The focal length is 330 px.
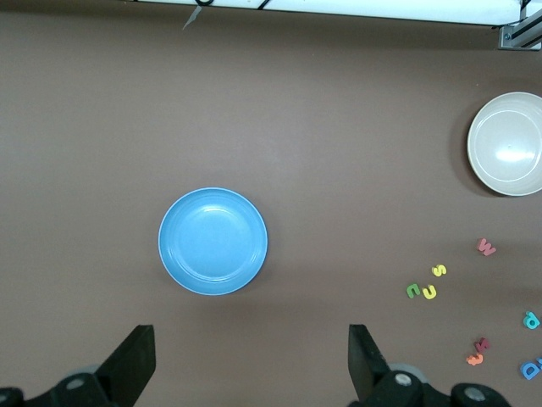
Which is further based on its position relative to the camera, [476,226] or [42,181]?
[476,226]

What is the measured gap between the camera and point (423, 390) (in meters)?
0.10

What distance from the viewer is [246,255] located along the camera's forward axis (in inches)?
24.32

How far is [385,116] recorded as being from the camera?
2.071 feet

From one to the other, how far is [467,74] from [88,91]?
0.73 metres

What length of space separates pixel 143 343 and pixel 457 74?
0.72 m

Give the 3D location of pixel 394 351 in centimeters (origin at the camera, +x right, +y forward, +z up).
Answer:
(23.8, 64.4, -28.5)

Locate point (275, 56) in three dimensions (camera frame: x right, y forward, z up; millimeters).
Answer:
(4, 617, 285)

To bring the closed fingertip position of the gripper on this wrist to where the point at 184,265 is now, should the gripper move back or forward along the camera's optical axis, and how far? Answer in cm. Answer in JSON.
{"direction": "forward", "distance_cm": 44.8}

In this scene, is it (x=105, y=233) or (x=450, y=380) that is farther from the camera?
(x=450, y=380)

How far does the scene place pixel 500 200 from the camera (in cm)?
64.7

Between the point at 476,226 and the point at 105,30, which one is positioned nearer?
the point at 105,30

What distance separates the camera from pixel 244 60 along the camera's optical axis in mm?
615

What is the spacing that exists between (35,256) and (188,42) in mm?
489

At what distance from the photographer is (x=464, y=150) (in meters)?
0.64

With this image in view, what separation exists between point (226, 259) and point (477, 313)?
1.672ft

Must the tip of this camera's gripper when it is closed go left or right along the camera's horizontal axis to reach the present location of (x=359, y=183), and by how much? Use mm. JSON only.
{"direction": "right", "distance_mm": 176}

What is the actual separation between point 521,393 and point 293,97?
746 millimetres

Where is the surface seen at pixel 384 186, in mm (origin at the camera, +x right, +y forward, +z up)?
(216, 635, 39)

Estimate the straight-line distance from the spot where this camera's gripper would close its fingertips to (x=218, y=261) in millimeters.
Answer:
463

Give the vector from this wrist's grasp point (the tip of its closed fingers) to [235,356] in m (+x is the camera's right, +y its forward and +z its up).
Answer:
(-0.062, 0.465, -0.225)

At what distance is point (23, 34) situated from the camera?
594mm

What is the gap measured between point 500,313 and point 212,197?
61.4 centimetres

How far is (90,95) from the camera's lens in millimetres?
603

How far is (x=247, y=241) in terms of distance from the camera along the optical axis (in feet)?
2.03
